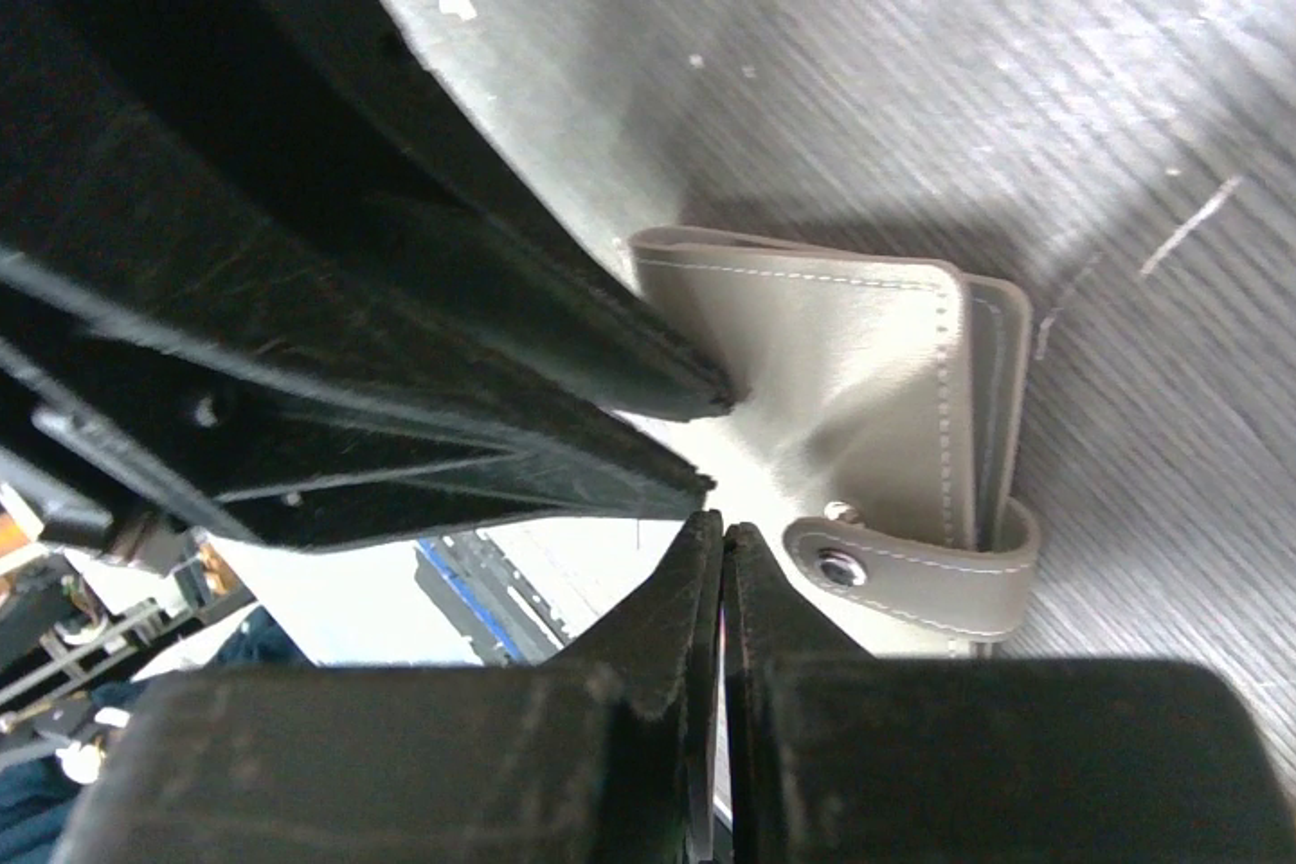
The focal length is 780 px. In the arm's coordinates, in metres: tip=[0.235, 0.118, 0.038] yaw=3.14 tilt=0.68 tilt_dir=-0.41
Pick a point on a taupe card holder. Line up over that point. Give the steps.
Taupe card holder: at (866, 346)
Spot straight below the gripper: (768, 494)
Gap right in the picture ≈ 0.019 m
Gap up in the picture ≈ 0.041 m
Picture right, in the arm's axes = (cos(yaw), sin(yaw)) = (cos(3.14), sin(3.14)) = (-1.000, 0.002)
Picture up, in the arm's axes = (-sin(yaw), cos(yaw)) = (-0.002, -1.000)
Move = gap right × picture right + gap up × picture up = 0.019 × (-1.000, 0.002) + 0.041 × (-0.002, -1.000) = (-0.019, -0.041) m
Goal = tip + move = (0.235, 0.118) + (-0.019, -0.041) = (0.216, 0.077) m
Length of the move = √((-0.019)² + (-0.041)²) = 0.045 m
Already lined up (within 0.02 m)? 0.045 ≥ 0.02, so no
